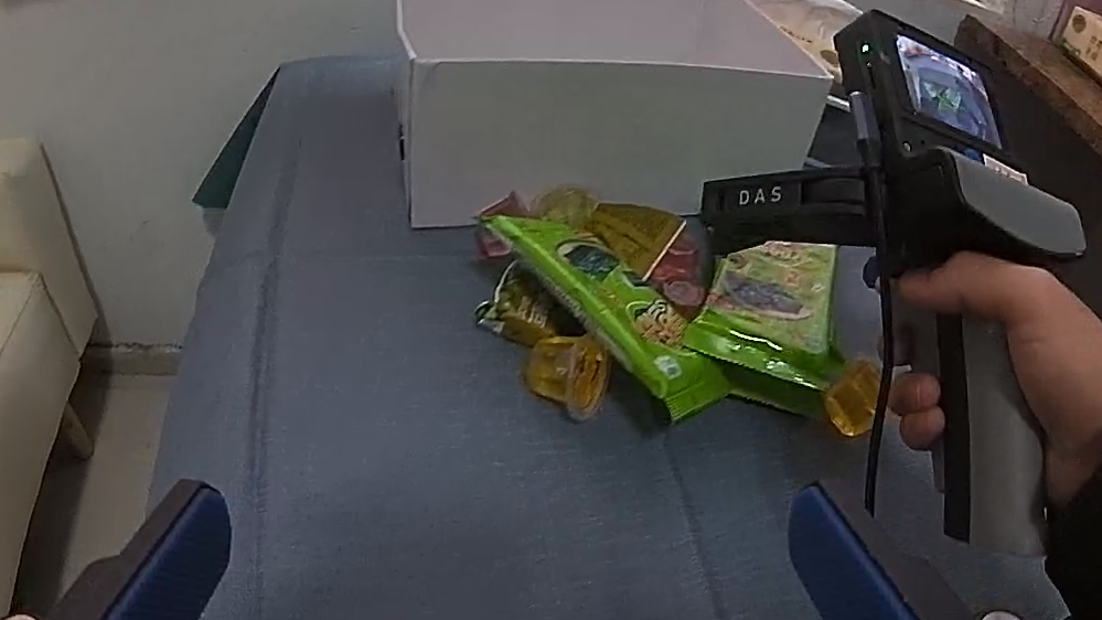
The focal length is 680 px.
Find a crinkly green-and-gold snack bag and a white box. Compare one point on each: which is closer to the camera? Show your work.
Crinkly green-and-gold snack bag: pixel (616, 303), depth ~ 33.3 cm
White box: pixel (634, 84), depth ~ 39.2 cm
Comparison: 33.3 < 39.2
Closer: crinkly green-and-gold snack bag
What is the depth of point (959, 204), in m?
0.181
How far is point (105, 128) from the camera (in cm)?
72.5
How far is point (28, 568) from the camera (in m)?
0.750
